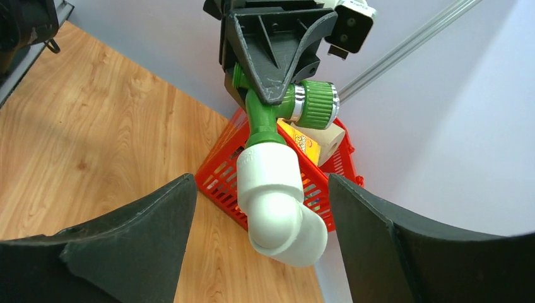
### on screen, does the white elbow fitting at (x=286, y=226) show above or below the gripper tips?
In the photo, the white elbow fitting at (x=286, y=226) is below the gripper tips.

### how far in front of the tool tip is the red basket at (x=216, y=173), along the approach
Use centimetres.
Close to 22.1 cm.

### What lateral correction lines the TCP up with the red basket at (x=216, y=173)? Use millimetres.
Roughly 89 mm to the left.

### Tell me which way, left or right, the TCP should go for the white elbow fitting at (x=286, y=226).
Hmm, right.

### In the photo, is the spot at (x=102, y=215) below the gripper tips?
Yes.

